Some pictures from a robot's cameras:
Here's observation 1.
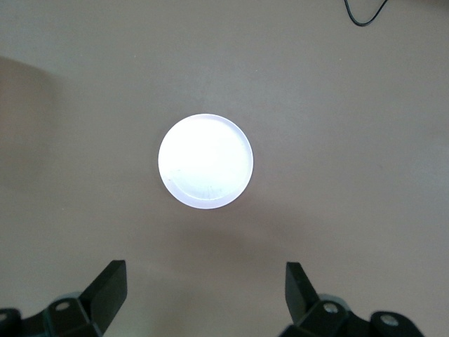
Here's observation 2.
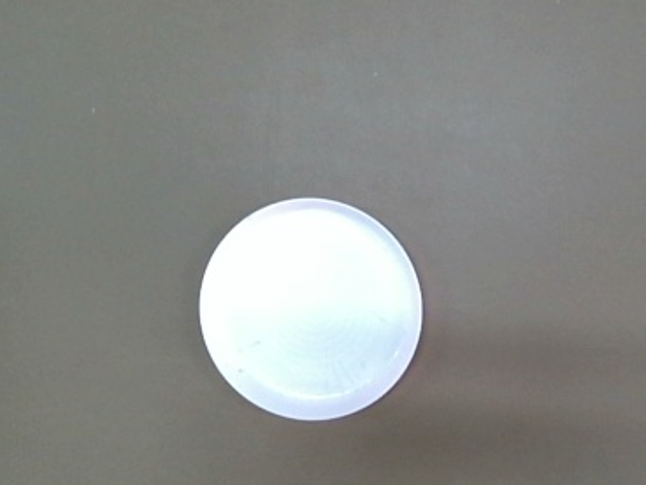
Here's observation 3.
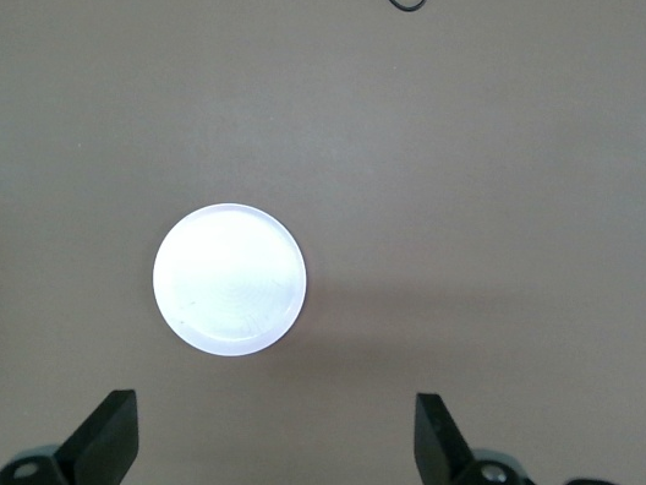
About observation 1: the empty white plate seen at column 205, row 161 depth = 21 inches.
